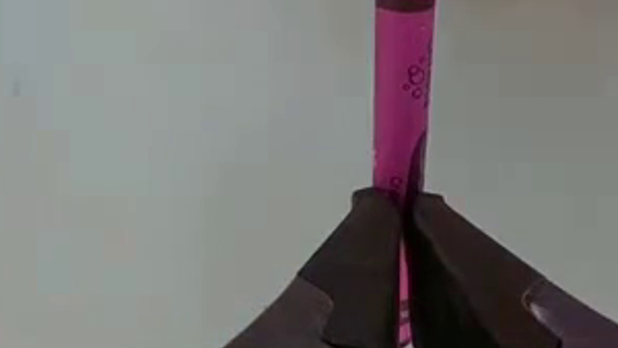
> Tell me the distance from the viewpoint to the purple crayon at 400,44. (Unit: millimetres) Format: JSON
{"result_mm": 83}
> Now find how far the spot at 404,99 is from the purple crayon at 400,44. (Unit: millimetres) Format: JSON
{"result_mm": 8}
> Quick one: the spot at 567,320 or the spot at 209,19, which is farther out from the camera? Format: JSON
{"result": "spot at 209,19"}
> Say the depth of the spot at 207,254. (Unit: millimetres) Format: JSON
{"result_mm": 222}
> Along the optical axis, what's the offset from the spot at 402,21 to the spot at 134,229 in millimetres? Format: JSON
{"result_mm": 141}
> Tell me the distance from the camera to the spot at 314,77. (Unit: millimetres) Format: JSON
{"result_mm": 213}
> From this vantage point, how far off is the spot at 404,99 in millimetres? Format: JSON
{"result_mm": 88}
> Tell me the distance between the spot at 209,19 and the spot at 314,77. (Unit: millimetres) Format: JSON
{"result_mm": 39}
